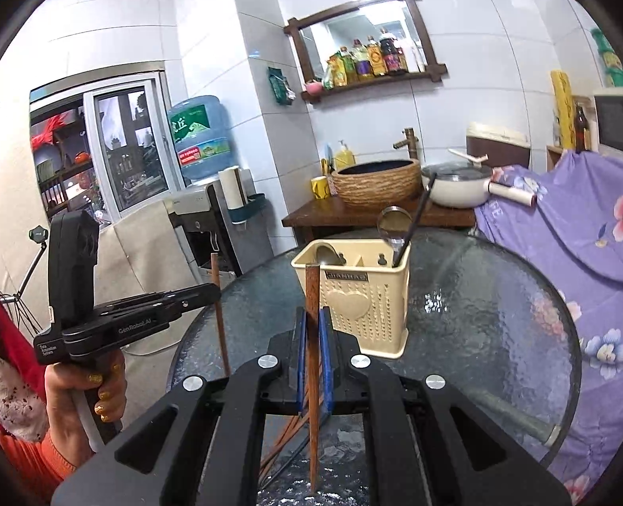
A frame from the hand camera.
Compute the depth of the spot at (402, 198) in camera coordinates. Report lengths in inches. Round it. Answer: About 35 inches.
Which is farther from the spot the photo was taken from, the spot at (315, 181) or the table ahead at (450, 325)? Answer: The spot at (315, 181).
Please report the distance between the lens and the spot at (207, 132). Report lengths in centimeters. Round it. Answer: About 90 centimeters.
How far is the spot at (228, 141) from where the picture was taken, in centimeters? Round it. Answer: About 105 centimeters.
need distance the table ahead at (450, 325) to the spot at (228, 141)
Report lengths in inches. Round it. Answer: About 46 inches.
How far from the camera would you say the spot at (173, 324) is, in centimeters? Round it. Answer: About 109 centimeters.
